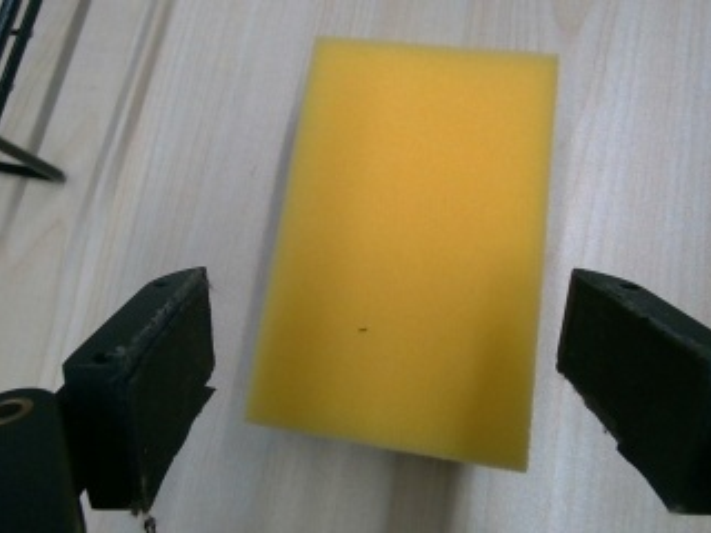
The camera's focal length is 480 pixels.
- I'd like the distance from the camera to the sponge. Use a full sentence.
- The sponge has a depth from the camera of 12.4cm.
- What would you say the width of the sponge is? Use a full sentence.
- In reality, the sponge is 6.8cm wide.
